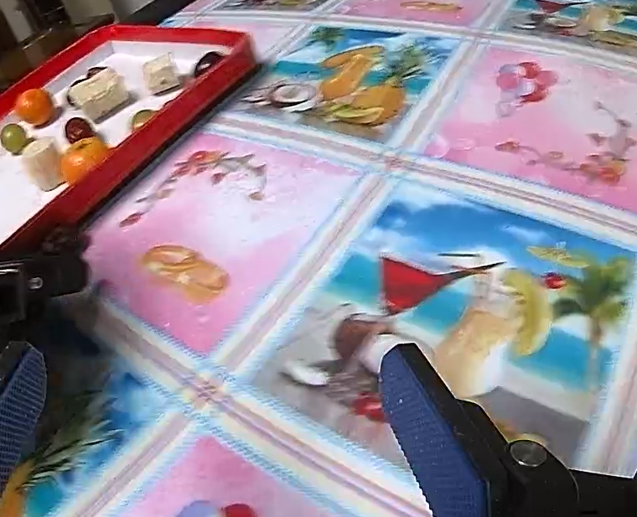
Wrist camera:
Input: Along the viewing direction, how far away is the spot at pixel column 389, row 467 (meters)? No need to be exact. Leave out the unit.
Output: 0.17
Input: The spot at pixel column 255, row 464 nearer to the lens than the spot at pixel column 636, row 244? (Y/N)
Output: Y
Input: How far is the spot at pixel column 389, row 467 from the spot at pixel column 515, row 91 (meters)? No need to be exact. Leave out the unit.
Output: 0.23
